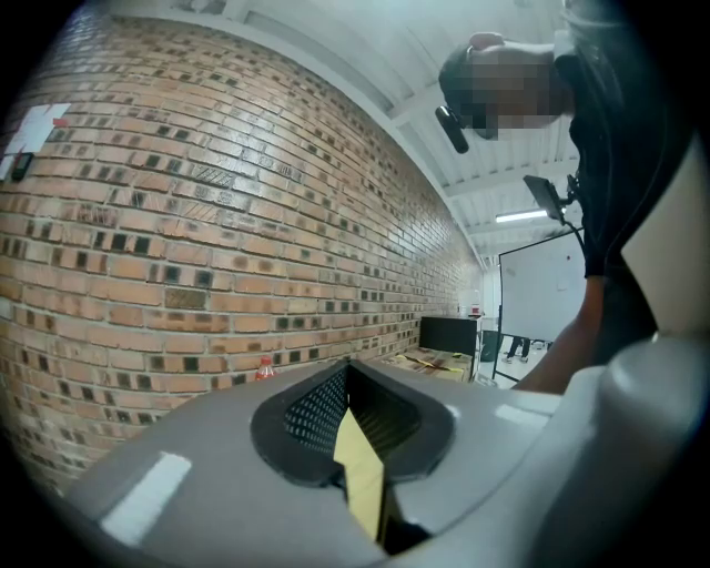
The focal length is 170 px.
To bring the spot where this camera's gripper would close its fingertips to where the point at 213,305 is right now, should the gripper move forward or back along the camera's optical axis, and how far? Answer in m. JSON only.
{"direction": "forward", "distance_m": 0.263}

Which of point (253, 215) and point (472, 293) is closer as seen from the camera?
point (253, 215)

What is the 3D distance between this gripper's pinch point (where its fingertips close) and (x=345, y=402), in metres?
0.04

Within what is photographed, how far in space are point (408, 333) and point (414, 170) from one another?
4.620 ft

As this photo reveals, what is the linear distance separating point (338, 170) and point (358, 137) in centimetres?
36.8

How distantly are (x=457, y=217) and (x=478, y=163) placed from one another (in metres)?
1.00

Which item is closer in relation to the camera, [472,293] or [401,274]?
[401,274]

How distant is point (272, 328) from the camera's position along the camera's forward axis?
1.594 ft

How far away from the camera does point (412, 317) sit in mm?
1103

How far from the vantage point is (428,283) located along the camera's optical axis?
134.2 centimetres

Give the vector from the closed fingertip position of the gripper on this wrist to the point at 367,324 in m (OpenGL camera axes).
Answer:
(0.070, -0.157, -0.679)

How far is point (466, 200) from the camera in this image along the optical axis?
2.52 meters

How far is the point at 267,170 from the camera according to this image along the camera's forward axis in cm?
47.5

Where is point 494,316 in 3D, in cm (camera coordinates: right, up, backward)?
(458.1, -115.3, -437.1)

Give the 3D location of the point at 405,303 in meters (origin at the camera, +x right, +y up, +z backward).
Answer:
(0.348, -0.146, -1.048)

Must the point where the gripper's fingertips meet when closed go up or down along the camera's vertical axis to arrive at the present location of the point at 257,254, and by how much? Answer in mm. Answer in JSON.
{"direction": "up", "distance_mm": 133}

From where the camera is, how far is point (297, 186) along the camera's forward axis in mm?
555

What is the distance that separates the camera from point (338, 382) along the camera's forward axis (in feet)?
0.32

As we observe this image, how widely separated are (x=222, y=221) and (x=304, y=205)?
288 mm

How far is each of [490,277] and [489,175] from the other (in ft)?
12.67

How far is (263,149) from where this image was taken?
1.499 ft

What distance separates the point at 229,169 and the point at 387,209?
823mm

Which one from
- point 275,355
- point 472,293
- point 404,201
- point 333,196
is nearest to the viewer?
point 275,355

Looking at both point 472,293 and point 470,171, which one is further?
point 470,171

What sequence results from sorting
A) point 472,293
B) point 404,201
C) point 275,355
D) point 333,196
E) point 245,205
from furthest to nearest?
1. point 472,293
2. point 404,201
3. point 333,196
4. point 275,355
5. point 245,205

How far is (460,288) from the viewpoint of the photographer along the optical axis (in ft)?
7.59

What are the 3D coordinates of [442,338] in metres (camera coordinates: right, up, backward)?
(0.630, -0.405, -1.050)
